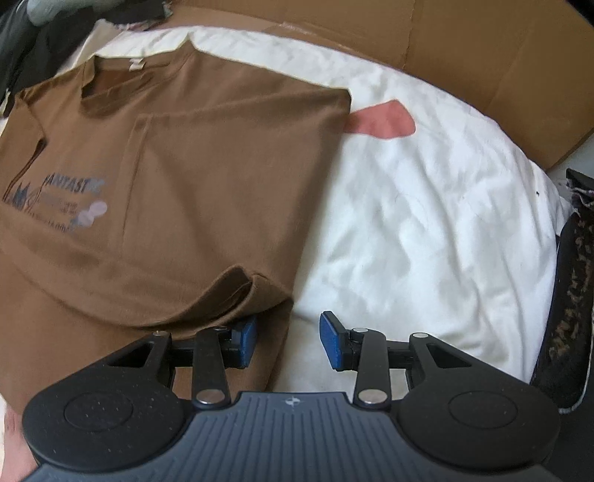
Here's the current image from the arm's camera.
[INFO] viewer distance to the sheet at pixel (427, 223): 19 centimetres
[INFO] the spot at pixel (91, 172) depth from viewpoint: 21 centimetres
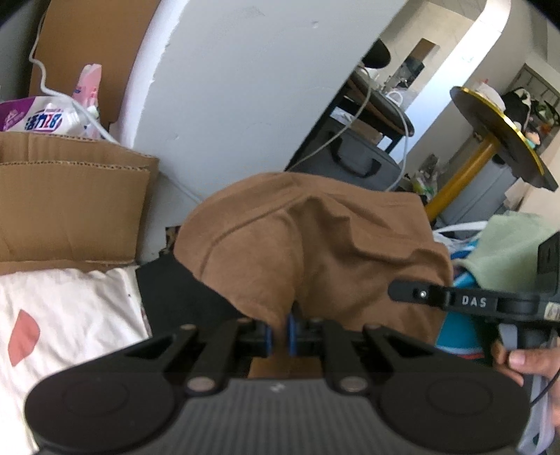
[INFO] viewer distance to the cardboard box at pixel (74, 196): 22 centimetres
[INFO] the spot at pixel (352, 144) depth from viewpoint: 61 centimetres
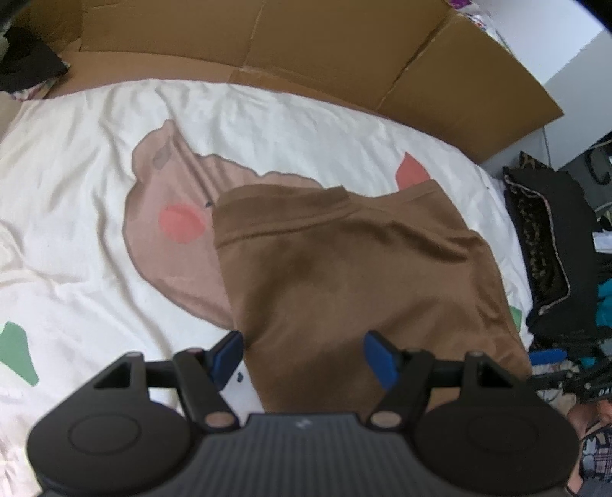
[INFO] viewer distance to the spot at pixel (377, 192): 29 centimetres
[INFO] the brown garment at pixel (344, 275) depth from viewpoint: 21 centimetres
